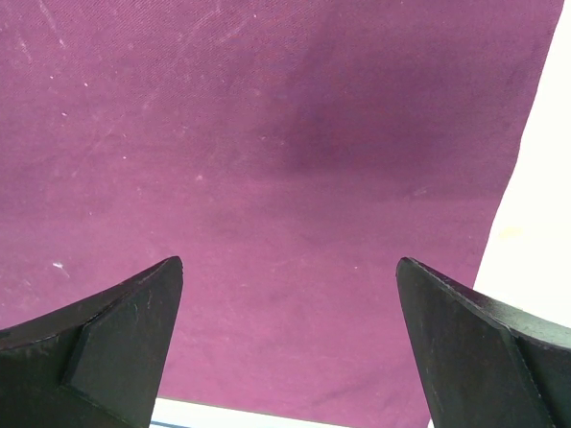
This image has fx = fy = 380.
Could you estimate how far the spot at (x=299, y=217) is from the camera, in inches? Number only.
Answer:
7.6
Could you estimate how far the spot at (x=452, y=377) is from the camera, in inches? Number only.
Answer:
3.8
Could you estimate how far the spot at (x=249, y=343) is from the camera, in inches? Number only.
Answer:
11.0
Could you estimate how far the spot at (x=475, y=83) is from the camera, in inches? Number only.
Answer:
5.4
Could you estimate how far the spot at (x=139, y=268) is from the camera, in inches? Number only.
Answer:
9.8
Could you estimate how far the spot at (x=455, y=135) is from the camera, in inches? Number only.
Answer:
5.9
